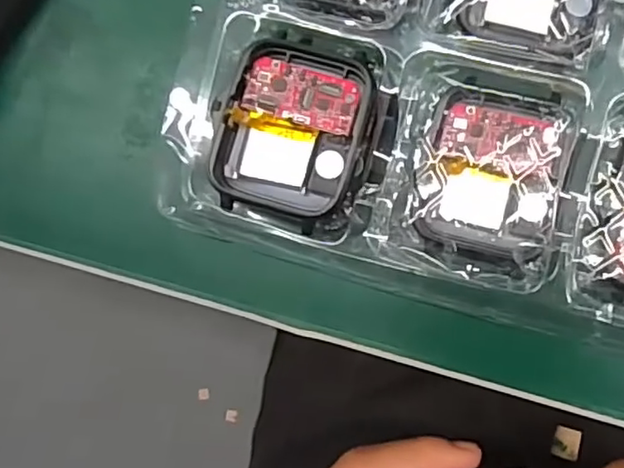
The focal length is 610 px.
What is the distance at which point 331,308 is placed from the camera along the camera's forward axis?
17.6 cm

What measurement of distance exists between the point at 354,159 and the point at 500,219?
4.2 cm

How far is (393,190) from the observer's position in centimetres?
15.8

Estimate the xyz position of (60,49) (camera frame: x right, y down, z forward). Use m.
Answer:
(-0.076, -0.058, 0.201)

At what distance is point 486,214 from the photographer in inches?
6.22

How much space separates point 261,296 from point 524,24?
0.11 m

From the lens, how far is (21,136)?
0.20 metres

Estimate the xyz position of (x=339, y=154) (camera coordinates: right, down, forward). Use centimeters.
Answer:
(0.8, -2.0, 15.5)

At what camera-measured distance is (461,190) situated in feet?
0.52

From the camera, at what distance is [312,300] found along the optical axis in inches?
6.98

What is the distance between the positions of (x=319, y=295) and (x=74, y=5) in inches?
4.73

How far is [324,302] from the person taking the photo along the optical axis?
0.18 meters

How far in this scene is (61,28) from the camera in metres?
0.20

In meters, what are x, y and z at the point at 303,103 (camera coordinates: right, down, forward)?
(-0.001, -0.034, 0.160)

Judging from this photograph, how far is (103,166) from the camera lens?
0.20m
